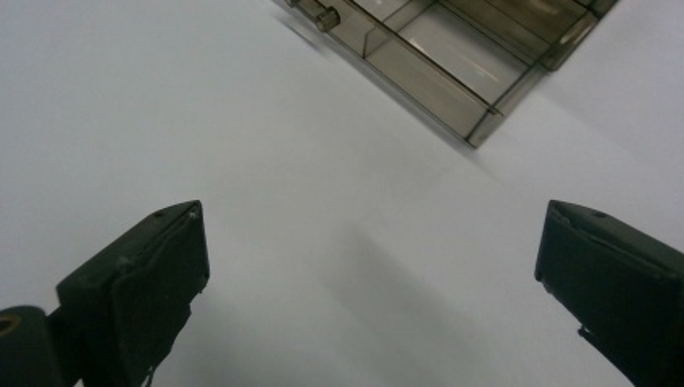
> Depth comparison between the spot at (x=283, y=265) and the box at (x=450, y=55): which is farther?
The box at (x=450, y=55)
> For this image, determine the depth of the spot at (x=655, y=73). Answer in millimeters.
207 millimeters
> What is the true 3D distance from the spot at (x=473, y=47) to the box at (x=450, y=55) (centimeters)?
1.6 centimeters
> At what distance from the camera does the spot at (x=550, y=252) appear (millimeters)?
84 millimeters
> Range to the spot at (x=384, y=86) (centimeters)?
19.1 centimeters
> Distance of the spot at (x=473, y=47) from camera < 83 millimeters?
Nope
